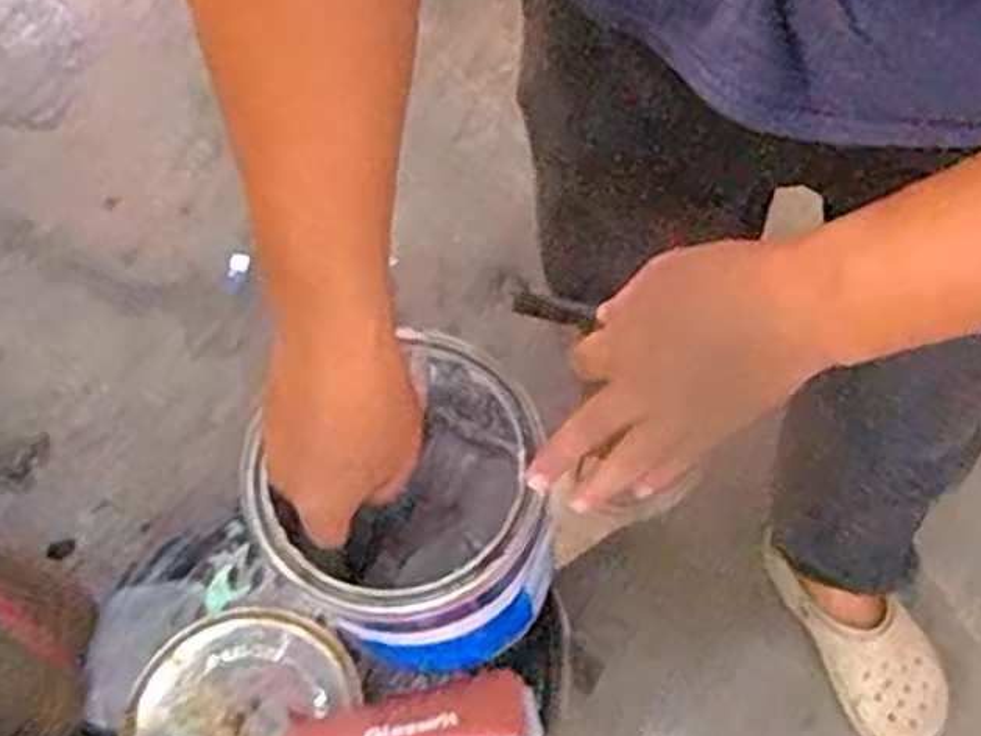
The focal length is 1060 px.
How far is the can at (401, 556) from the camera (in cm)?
66.1
